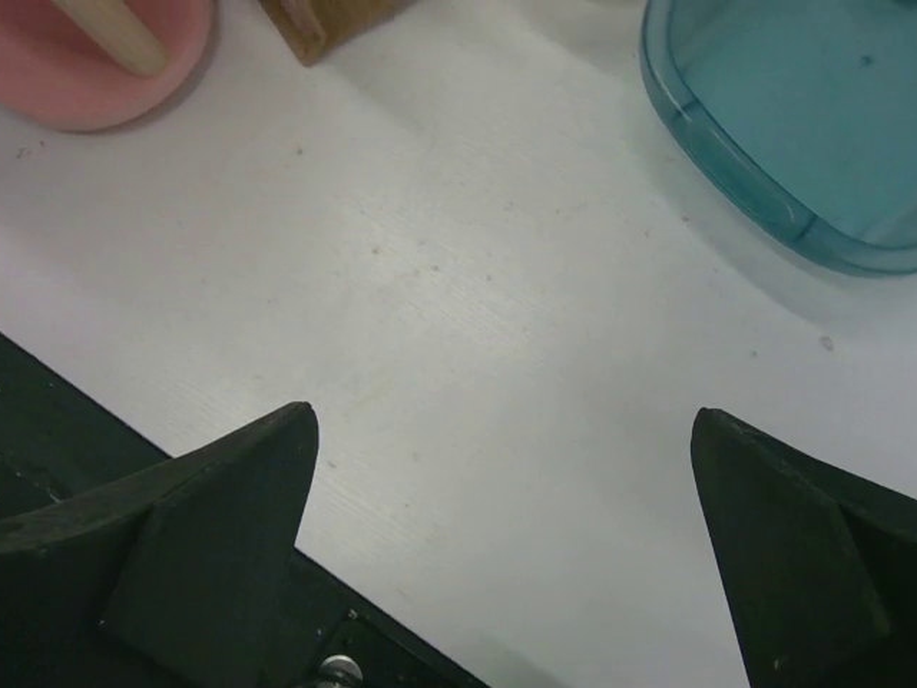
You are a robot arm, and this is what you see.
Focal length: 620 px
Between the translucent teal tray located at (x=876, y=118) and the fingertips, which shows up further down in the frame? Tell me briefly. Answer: The fingertips are further down in the frame.
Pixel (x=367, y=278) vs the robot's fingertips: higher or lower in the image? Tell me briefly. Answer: In the image, pixel (x=367, y=278) appears higher than the robot's fingertips.
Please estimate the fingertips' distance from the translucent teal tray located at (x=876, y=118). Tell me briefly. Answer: Close to 17.7 inches.
